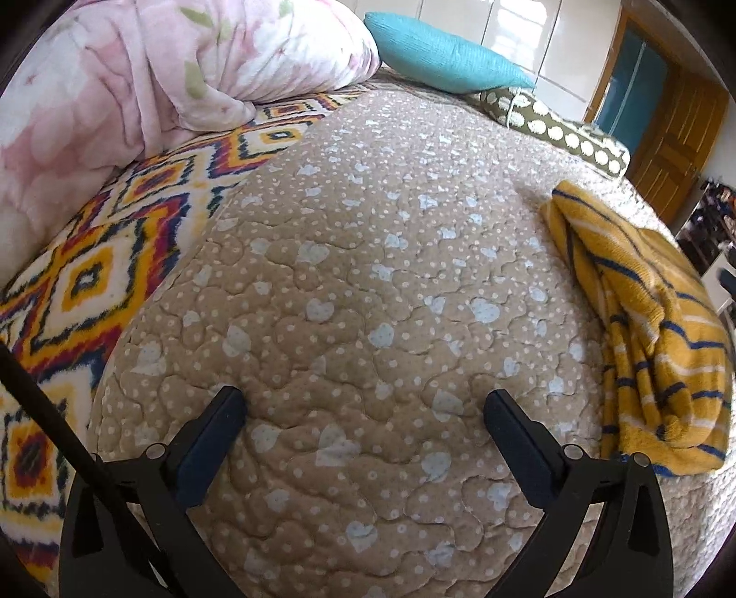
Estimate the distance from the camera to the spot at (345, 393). 10.6 centimetres
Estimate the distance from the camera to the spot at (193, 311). 11.6 centimetres
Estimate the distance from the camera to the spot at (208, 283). 12.5 centimetres
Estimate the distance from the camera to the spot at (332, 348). 11.7 centimetres
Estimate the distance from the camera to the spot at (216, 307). 11.9 centimetres
